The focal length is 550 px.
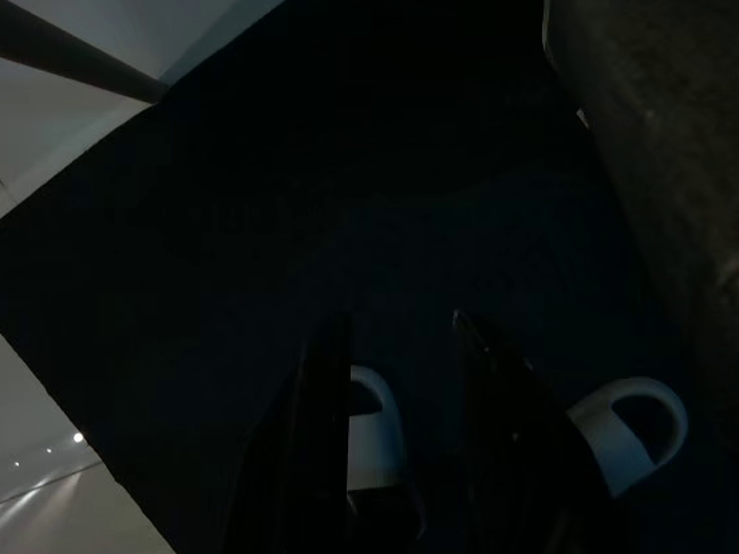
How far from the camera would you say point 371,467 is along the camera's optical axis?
1.623 feet

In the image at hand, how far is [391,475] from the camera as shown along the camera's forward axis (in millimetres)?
498

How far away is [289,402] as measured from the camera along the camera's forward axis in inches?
3.01

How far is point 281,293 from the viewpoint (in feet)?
1.768

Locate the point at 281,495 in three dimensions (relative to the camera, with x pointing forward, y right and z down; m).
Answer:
(0.065, -0.010, 0.026)

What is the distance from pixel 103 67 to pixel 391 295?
0.293 metres

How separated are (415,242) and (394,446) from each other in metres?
0.189

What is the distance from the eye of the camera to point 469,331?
0.094 metres

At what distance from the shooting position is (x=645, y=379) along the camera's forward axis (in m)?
0.463

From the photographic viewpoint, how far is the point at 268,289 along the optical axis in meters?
0.542

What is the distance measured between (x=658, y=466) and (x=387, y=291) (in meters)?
0.280

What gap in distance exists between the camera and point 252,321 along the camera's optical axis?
55.3cm

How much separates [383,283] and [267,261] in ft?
0.387

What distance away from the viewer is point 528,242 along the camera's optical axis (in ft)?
1.536

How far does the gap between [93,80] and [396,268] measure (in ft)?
0.924

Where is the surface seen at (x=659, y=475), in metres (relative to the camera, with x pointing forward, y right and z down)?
(0.477, 0.256, 0.175)

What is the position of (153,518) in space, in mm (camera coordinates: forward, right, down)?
(654, -258, 288)

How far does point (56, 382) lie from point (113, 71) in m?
0.405
